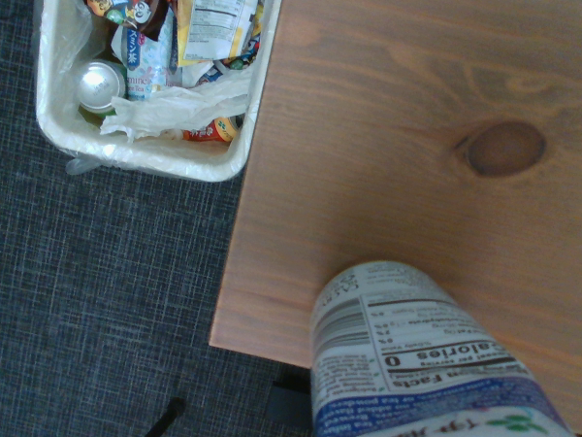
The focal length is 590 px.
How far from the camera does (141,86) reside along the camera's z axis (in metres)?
0.65

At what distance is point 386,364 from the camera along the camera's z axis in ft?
0.51

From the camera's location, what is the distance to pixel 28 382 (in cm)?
106.0

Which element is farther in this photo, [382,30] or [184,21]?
[184,21]

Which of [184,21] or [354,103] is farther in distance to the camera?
[184,21]

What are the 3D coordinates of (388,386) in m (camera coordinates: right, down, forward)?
(0.024, 0.041, 0.145)

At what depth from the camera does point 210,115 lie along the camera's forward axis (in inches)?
25.45

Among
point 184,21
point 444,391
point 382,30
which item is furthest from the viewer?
point 184,21

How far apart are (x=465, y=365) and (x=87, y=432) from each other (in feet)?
3.50

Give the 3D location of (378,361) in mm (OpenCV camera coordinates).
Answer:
(23, 38, 157)

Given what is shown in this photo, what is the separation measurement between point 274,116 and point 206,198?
0.77m

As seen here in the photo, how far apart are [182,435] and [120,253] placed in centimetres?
34.5

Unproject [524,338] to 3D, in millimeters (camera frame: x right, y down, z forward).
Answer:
(94, 48, 239)

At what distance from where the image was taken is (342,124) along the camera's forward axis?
224 mm

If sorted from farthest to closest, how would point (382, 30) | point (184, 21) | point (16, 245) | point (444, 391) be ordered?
1. point (16, 245)
2. point (184, 21)
3. point (382, 30)
4. point (444, 391)

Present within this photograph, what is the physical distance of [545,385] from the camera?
243 millimetres

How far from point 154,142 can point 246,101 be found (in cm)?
11.1

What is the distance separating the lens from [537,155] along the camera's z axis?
224 millimetres

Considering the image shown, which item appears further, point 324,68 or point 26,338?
point 26,338

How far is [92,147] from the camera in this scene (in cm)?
59.1

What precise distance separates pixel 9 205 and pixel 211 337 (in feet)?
2.90

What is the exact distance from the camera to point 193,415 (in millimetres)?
1054

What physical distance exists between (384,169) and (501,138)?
4.5 centimetres
